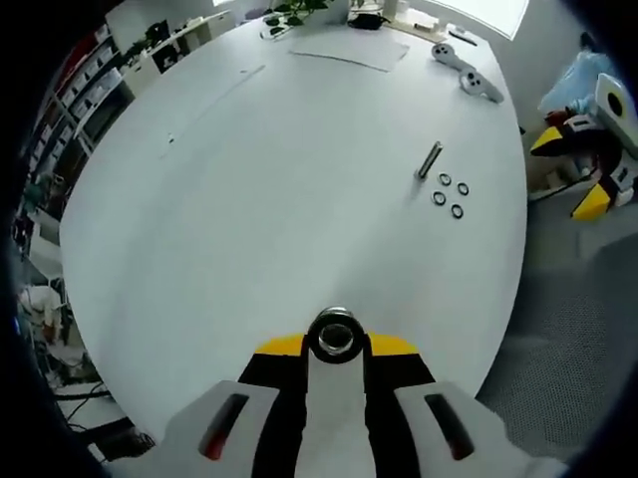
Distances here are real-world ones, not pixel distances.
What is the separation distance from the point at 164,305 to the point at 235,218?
145 mm

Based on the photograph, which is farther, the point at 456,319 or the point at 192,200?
the point at 192,200

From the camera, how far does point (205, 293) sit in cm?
19.6

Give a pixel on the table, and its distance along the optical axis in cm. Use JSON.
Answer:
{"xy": [249, 199], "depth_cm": 22.7}

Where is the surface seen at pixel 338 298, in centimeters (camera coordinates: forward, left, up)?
(19.6, -0.6, -5.4)

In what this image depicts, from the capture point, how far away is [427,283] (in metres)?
0.198

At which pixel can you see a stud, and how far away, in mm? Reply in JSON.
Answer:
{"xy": [335, 336], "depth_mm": 123}

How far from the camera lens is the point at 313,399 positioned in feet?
0.544

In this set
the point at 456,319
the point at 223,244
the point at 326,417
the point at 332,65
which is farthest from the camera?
the point at 332,65

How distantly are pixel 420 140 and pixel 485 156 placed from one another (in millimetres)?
123

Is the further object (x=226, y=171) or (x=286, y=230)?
(x=226, y=171)

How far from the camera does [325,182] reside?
0.759 ft

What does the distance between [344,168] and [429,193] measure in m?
0.105

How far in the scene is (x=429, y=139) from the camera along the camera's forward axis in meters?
0.254

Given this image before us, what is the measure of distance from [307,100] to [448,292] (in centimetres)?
33.2

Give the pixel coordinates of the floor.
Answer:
(559, 339)

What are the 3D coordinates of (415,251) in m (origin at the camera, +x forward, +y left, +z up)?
(0.208, -0.086, -0.010)

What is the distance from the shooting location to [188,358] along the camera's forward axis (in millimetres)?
173

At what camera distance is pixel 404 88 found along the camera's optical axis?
294 millimetres

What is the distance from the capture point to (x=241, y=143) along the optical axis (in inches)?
9.96
